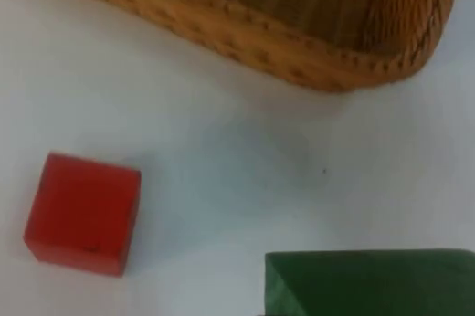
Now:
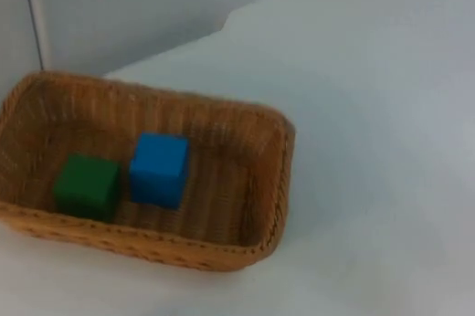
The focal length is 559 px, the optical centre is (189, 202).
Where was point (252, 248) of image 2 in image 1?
[385, 62]
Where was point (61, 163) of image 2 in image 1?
out of view
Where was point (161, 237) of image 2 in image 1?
[249, 17]
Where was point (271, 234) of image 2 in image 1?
[419, 45]
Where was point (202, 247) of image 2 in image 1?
[308, 46]
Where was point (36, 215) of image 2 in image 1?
out of view
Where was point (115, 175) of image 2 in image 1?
out of view
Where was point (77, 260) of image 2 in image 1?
[117, 34]
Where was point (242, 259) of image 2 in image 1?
[364, 76]
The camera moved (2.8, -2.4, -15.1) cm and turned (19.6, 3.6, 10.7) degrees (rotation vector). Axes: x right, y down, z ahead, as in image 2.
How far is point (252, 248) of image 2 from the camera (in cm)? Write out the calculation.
Match in image 1: (385, 62)
Lens distortion: small
With the camera's turn undone = (385, 62) rotated by (-19.6, -3.6, -10.7) degrees = (330, 227)
Parallax in x = 330 - 252 = 78 px
Pixels from centre = 330 - 189 = 141 px
Depth = (focal length · move right - pixels from centre · move ahead) / parallax = (559 · 2.8 - 141 · (-15.1)) / 78 = (1565.2 - (-2129.1)) / 78 = 3694.3 / 78 = 47.4 cm
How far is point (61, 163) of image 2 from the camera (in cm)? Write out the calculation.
Match in image 1: out of view, so can't triangulate
Depth by eye ≈ 59.6 cm
